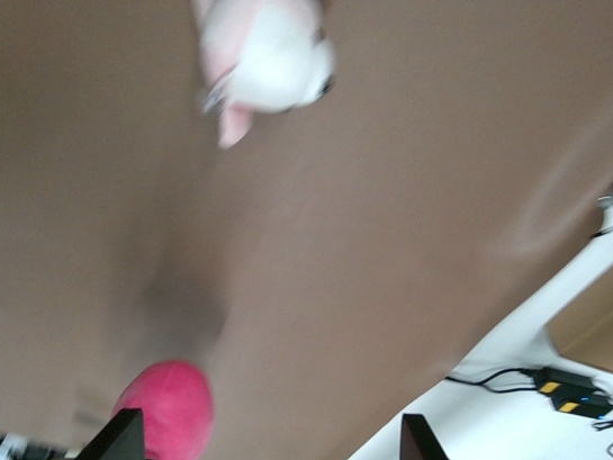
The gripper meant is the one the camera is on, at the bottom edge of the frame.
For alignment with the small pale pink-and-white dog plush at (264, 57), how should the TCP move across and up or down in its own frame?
1.7 cm to the left and 21.1 cm up
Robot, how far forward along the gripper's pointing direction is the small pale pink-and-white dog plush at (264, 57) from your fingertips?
18.3 cm
